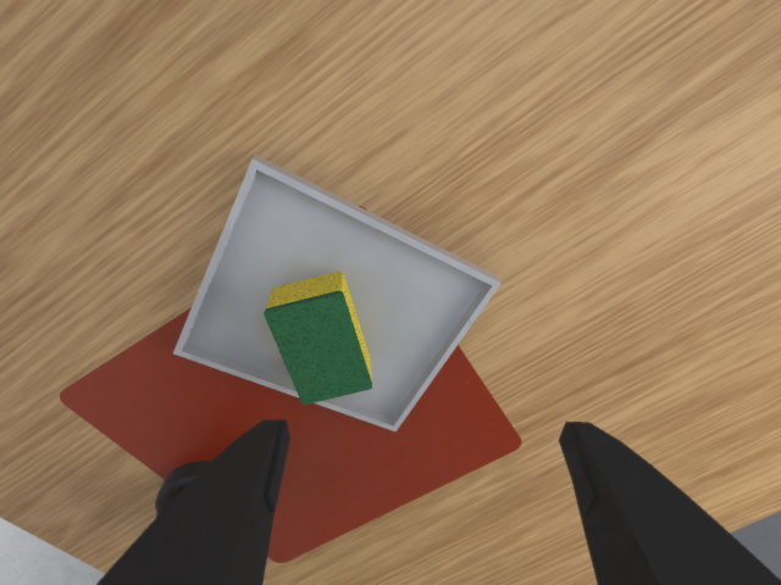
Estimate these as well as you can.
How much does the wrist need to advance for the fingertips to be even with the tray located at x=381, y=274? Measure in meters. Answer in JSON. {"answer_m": 0.20}
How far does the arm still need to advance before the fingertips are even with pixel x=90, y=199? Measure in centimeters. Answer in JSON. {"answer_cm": 20}
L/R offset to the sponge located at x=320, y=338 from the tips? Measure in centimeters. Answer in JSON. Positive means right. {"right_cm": -6}
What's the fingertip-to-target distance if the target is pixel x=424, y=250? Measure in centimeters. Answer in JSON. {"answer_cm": 21}
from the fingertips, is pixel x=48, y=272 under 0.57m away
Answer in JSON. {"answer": true}
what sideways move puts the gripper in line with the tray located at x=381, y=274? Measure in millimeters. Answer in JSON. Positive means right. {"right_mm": -18}
